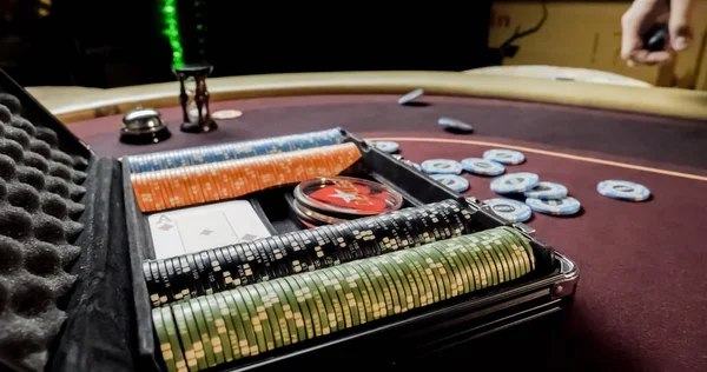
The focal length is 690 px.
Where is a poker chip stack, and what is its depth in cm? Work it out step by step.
Location: (303, 251)
Endpoints: (147, 284), (473, 213)
Span in the image = √((473 − 147)² + (284 − 213)²) = 334 px
Real span ≈ 18.0 cm
Depth = focal length × real span / span in the image = 690 × 18.0 / 334 = 37.2 cm
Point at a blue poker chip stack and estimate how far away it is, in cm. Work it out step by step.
Location: (233, 150)
Endpoints: (130, 164), (342, 135)
Span in the image = √((342 − 130)² + (164 − 135)²) = 214 px
Real span ≈ 16.1 cm
Depth = focal length × real span / span in the image = 690 × 16.1 / 214 = 51.9 cm
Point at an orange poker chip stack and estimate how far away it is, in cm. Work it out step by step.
Location: (238, 177)
Endpoints: (137, 196), (358, 155)
Span in the image = √((358 − 137)² + (196 − 155)²) = 225 px
Real span ≈ 15.8 cm
Depth = focal length × real span / span in the image = 690 × 15.8 / 225 = 48.5 cm
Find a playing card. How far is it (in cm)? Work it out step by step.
Location: (204, 227)
Endpoints: (151, 236), (261, 220)
Span in the image = √((261 − 151)² + (236 − 220)²) = 111 px
Real span ≈ 7.2 cm
Depth = focal length × real span / span in the image = 690 × 7.2 / 111 = 44.8 cm
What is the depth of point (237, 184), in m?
0.48
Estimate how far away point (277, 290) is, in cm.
33.3
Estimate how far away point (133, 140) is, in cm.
61.9
